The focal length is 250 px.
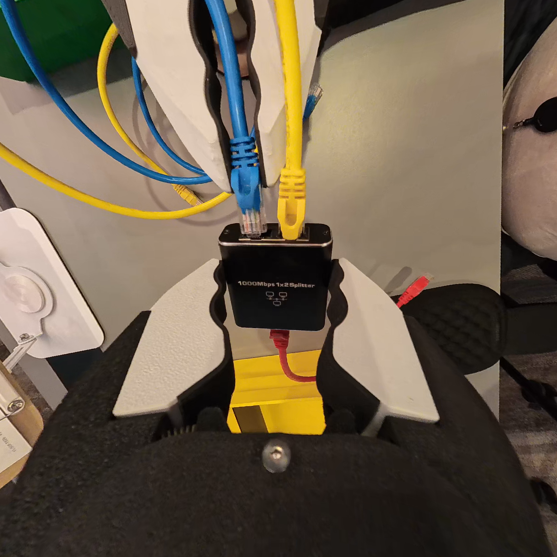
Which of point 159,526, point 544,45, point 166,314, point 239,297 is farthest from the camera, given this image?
point 544,45

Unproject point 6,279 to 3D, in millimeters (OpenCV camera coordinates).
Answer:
(-398, 1, 373)

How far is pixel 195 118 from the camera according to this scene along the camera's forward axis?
95 mm

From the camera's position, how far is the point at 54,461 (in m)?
0.05

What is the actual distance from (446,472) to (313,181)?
0.28m

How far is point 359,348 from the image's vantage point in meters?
0.08

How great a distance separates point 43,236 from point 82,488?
0.43 meters

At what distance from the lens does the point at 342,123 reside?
0.858 feet

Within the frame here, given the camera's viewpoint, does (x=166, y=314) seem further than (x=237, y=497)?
Yes

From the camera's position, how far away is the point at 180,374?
69 millimetres

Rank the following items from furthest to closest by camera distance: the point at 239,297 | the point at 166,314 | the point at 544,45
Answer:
the point at 544,45 > the point at 239,297 > the point at 166,314

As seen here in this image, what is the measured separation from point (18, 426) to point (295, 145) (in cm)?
40.4

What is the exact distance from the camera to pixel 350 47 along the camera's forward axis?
23.9cm

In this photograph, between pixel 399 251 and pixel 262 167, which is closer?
pixel 262 167

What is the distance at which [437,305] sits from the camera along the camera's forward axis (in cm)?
29.9

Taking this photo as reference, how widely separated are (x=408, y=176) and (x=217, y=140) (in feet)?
0.81

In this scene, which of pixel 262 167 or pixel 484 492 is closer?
pixel 484 492

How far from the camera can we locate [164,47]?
3.54 inches

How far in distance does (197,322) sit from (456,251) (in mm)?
317

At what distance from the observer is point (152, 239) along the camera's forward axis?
0.34 metres

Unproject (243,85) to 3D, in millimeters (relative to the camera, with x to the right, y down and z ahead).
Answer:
(-36, -199, 259)

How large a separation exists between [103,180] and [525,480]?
408 millimetres

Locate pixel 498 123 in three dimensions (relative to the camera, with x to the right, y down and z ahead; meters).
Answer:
(0.215, -0.152, 0.245)
